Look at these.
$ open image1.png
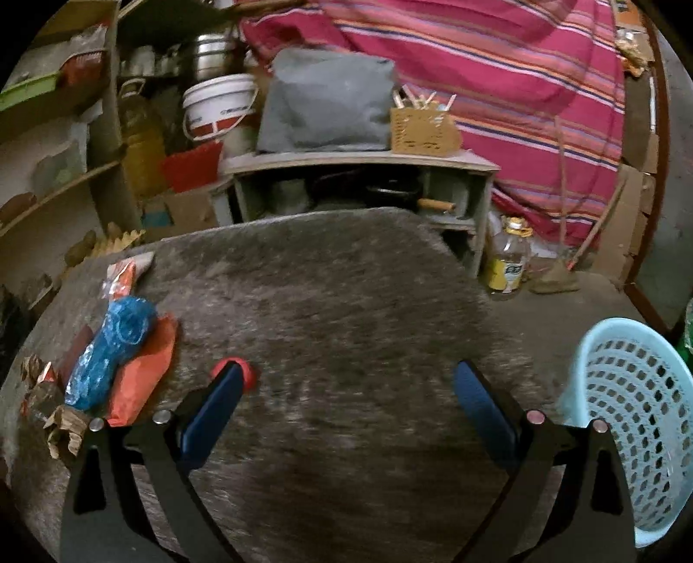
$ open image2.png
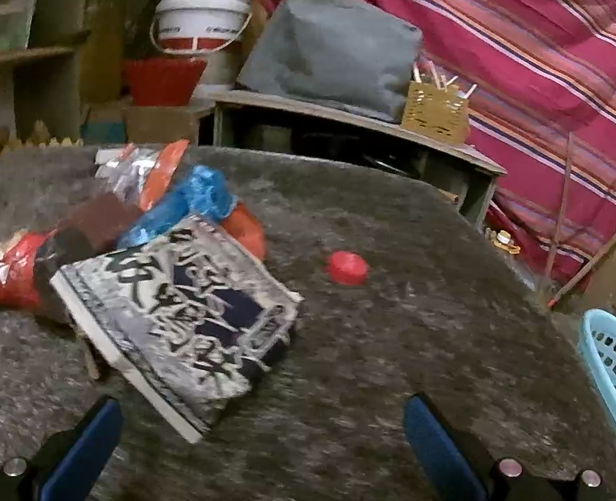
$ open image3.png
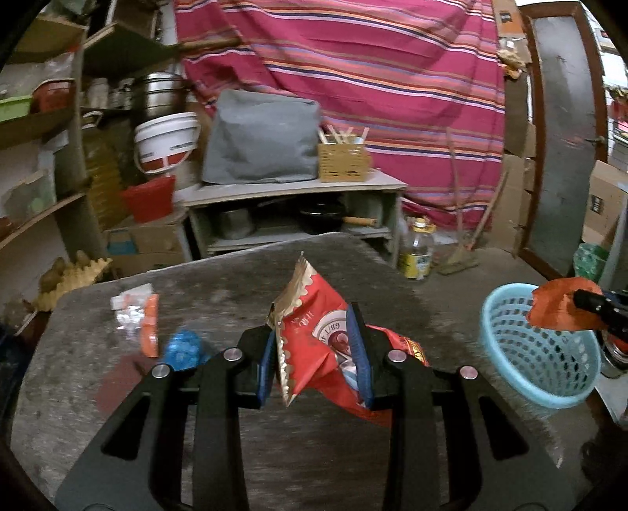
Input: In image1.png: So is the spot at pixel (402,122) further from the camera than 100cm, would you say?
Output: No.
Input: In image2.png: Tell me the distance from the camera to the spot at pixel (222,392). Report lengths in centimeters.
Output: 12.9cm.
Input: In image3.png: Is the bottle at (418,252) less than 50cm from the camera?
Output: No.
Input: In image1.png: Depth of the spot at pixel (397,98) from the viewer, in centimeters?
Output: 61.7cm.
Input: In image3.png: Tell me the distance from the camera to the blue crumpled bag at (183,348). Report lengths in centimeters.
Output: 21.6cm.
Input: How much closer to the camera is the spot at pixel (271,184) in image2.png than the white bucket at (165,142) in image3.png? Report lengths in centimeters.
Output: 36.2cm.
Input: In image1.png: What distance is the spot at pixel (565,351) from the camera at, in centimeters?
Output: 72.3cm.
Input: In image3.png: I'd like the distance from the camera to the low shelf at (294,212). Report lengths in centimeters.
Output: 90.9cm.
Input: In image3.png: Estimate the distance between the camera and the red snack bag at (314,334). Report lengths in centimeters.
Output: 10.3cm.
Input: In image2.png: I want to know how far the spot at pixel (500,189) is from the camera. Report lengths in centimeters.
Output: 118.0cm.
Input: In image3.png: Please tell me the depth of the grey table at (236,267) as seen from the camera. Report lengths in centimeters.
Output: 43.4cm.
